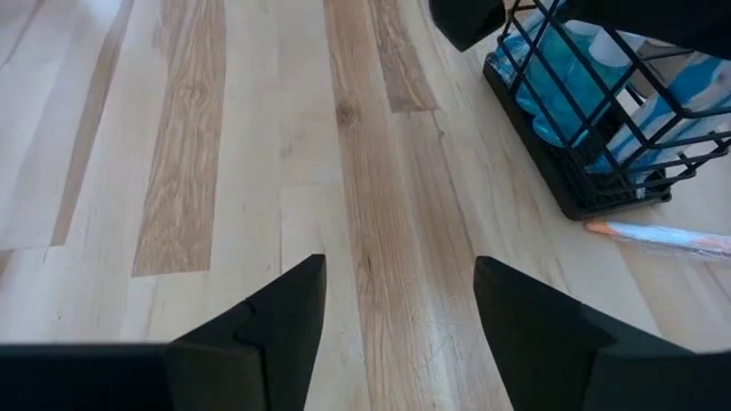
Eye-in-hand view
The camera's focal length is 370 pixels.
Compared with the fingertips, the blue bottle seen at x=608, y=57 sits off to the side by 120 millimeters right.
The axial distance from the jaws to the blue bottle seen at x=608, y=57 is 118 millimeters.
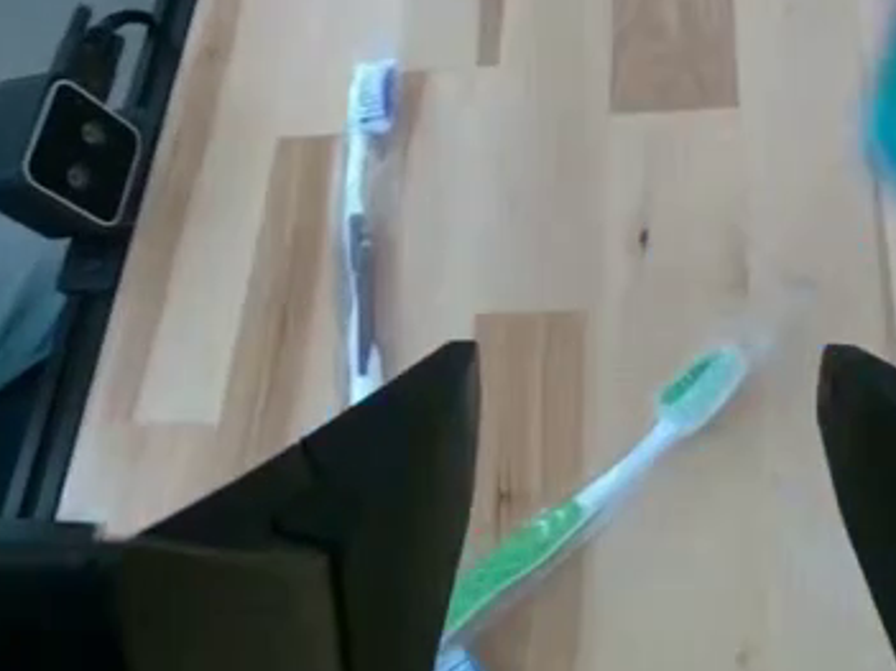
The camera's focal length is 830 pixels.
Compared with the fingertips, the green toothbrush sits off to the side by 23 millimeters right.
The axial distance from the jaws to the green toothbrush is 115 millimeters.
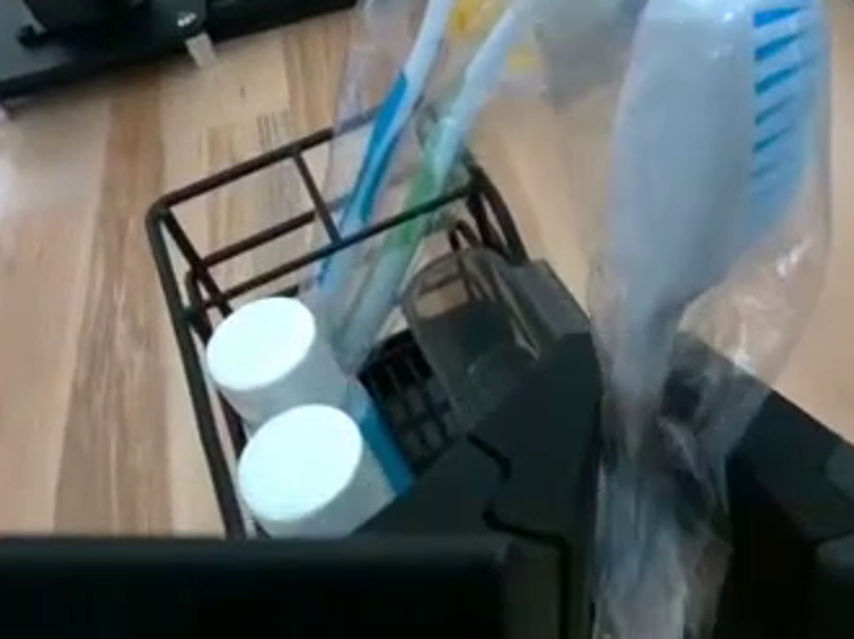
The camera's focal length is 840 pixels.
Compared with the fingertips, the toothbrush seen at x=700, y=205 sits off to the side by 3 millimeters right.
